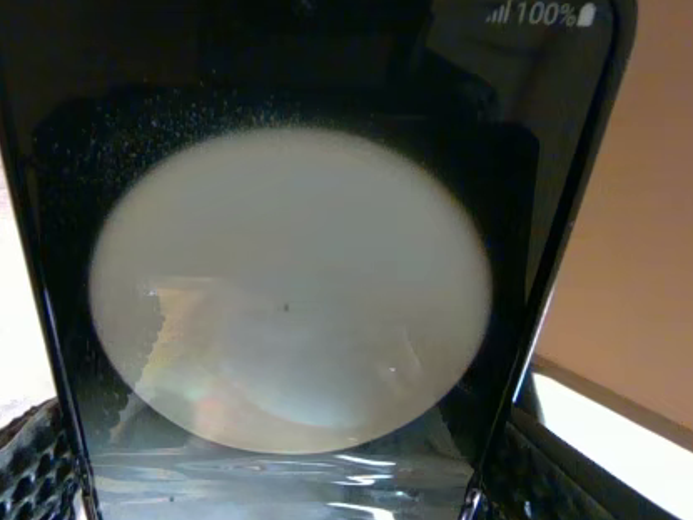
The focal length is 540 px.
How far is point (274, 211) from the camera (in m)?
0.07
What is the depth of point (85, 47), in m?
0.06
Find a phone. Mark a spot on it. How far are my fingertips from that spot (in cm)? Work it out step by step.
Where the fingertips would meet: at (286, 434), depth ≈ 9.5 cm
Phone: at (299, 116), depth ≈ 6.7 cm
Ahead = object depth - fingertip depth = 6.7 - 9.5 = -2.8 cm
Right of the fingertips ≈ 0.2 cm
Down from the fingertips ≈ -4.9 cm
Straight-line distance = √(ahead² + right² + down²) = √((-2.8)² + 0.2² + (-4.9)²) = 5.6 cm
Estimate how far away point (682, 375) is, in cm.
80.2
